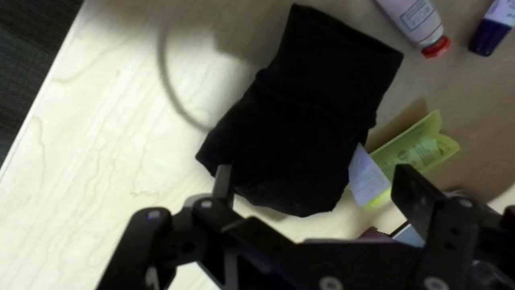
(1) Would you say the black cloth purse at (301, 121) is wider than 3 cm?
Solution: yes
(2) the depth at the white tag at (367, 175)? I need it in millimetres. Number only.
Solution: 183
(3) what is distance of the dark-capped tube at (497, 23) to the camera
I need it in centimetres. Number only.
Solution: 18
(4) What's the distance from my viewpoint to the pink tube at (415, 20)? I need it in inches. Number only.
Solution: 7
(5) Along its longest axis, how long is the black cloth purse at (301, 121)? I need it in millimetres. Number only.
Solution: 129
